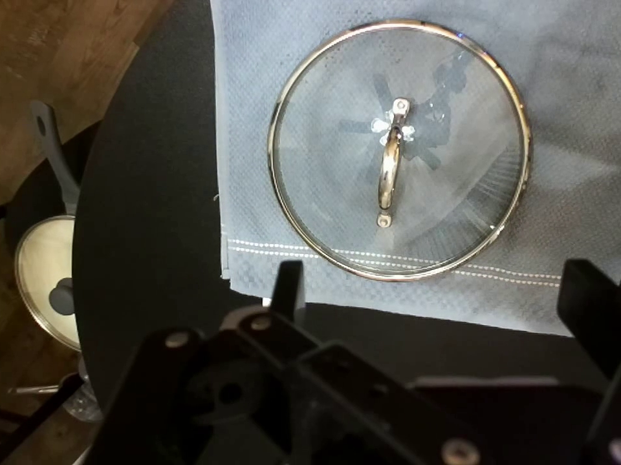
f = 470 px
| distance from camera to point (28, 314) | 179.1 centimetres |
| deeper object, the lidded pan vs point (435, 82) | The lidded pan |
| camera range to point (551, 305) | 47.3 centimetres |
| the table at (142, 193) → point (126, 227) length | 4.9 centimetres |
